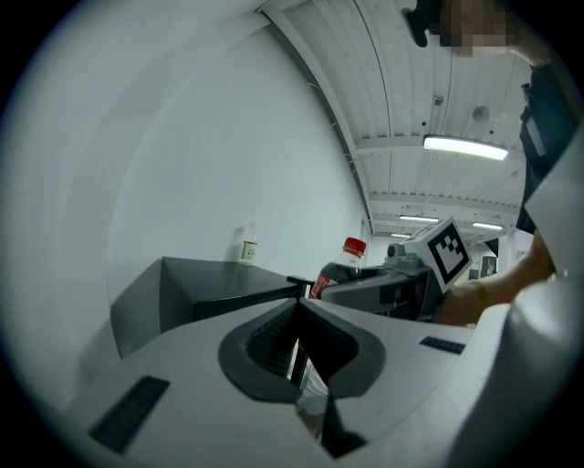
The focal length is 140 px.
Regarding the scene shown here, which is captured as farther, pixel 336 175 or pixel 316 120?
pixel 336 175

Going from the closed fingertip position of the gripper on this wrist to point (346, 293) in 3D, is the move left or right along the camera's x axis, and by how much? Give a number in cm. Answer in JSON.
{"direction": "right", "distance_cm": 4.6}

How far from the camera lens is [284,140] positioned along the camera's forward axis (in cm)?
82.6

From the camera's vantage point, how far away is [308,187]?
1134 millimetres

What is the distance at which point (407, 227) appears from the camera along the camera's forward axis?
13.617ft

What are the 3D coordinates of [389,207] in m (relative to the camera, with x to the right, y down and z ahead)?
(2.831, -0.731, 3.607)

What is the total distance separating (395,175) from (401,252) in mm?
3189

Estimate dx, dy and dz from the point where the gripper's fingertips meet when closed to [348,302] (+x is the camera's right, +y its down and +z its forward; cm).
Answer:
(4.8, 1.9, 1.9)

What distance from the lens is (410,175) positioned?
2174 millimetres

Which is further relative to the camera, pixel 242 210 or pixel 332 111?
pixel 332 111

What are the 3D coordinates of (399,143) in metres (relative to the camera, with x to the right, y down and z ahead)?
(1.497, -1.275, 1.476)

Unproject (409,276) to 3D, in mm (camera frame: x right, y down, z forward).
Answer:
(127, 49, 122)

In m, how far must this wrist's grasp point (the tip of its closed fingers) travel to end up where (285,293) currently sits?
0.300

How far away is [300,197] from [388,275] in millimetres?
966

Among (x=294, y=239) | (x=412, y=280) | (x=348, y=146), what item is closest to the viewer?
(x=412, y=280)

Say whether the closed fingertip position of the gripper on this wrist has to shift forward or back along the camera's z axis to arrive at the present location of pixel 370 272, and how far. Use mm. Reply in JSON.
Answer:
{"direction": "forward", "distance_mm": 78}

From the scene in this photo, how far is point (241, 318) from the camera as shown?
70mm

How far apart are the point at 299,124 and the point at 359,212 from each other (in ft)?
9.358

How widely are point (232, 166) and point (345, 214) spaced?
6.255 ft

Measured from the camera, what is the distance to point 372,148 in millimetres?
1705

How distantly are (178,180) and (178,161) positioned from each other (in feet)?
0.232

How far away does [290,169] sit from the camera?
913 mm

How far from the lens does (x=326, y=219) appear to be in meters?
1.494

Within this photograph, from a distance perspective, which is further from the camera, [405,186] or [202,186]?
[405,186]

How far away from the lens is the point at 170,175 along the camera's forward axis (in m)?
0.361

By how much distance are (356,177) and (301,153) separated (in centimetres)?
212.2

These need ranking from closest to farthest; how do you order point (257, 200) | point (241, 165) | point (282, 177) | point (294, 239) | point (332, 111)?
point (241, 165) → point (257, 200) → point (282, 177) → point (294, 239) → point (332, 111)
